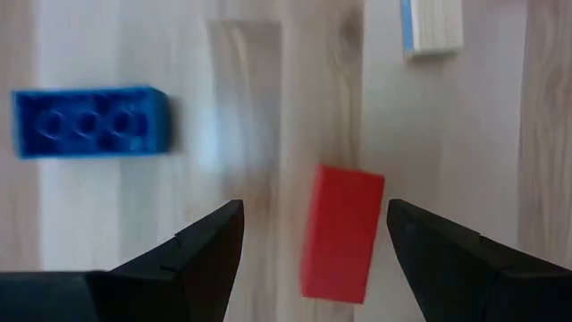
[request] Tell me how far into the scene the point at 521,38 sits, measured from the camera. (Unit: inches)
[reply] Approximately 6 in.
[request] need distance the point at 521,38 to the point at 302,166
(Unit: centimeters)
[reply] My estimate is 14 cm.
